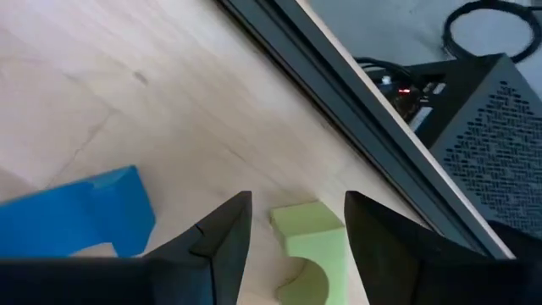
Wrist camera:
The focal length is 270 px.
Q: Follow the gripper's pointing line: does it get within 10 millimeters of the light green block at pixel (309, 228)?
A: No
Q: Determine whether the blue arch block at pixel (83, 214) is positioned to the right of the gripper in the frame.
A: No
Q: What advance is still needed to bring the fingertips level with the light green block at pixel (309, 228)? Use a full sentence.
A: In the pointing direction, the distance still to close between the jaws and the light green block at pixel (309, 228) is 0.3 inches.
